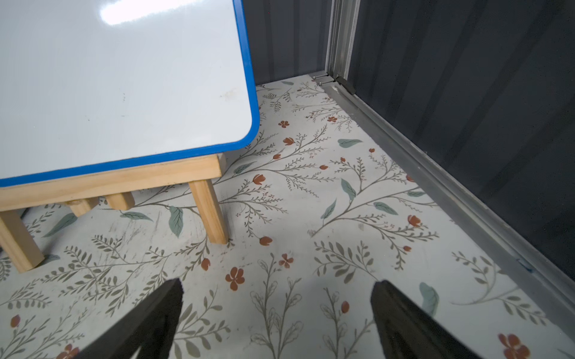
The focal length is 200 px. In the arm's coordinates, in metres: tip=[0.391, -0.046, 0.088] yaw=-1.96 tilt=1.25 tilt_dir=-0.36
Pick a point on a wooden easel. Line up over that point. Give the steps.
Wooden easel: pixel (76, 191)
Going straight down, the gripper lands at: (286, 327)
Offset right in the image ≈ -0.134 m
Offset up in the image ≈ 0.054 m
Image right, in the arm's axes = (cos(yaw), sin(yaw)) = (cos(-1.96), sin(-1.96)) = (-0.379, -0.925)
Image up, in the arm's axes = (-sin(yaw), cos(yaw)) = (0.925, -0.379)
Move = offset right · image right + offset up · image up = -0.134 · (-0.379, -0.925) + 0.054 · (0.925, -0.379) = (0.101, 0.103) m
Target = tip + move = (0.391, -0.046) + (0.101, 0.103) = (0.492, 0.057) m
Length of the move = √(0.101² + 0.103²) = 0.144 m
Lined up before moving (within 0.02 m)? 0.144 ≥ 0.02, so no
